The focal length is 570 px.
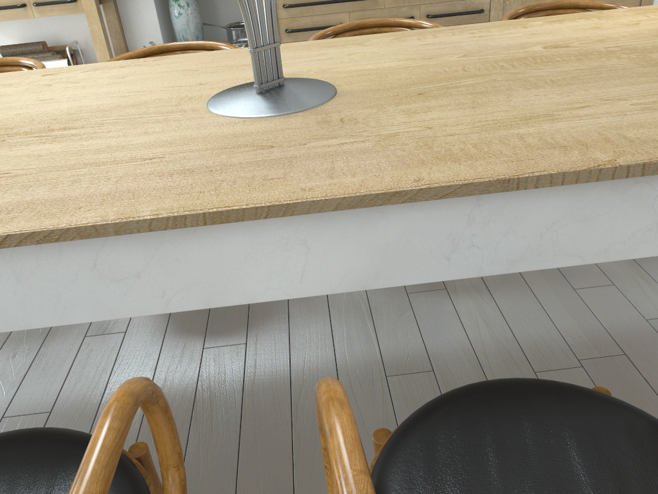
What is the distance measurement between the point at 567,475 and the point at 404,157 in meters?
0.47

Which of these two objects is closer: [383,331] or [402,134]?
[402,134]

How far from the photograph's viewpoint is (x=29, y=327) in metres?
0.86

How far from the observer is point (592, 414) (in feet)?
2.56

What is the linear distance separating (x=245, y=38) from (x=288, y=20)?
0.56 meters

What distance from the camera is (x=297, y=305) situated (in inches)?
73.6

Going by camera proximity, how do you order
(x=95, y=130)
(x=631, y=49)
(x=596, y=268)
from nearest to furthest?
(x=95, y=130)
(x=631, y=49)
(x=596, y=268)

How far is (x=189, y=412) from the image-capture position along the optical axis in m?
1.50

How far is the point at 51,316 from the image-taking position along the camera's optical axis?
0.85m

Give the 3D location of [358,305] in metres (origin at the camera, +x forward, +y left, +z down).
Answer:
(1.84, -0.09, 0.24)

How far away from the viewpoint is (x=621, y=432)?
0.75 meters

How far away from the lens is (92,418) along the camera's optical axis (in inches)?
59.6

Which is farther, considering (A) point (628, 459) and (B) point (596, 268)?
(B) point (596, 268)

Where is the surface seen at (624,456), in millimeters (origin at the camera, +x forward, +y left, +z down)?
(720, -374, 286)

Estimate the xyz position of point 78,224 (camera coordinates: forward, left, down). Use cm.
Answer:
(74, 32, -1)

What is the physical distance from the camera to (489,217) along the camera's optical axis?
827 millimetres

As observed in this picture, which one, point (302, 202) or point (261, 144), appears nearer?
point (302, 202)

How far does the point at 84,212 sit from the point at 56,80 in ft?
2.86

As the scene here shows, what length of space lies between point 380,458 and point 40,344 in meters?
1.43

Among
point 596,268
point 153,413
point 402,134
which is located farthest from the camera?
point 596,268

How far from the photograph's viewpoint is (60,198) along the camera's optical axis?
0.81 meters

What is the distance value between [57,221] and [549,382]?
73cm

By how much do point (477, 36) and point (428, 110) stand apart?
0.60 m
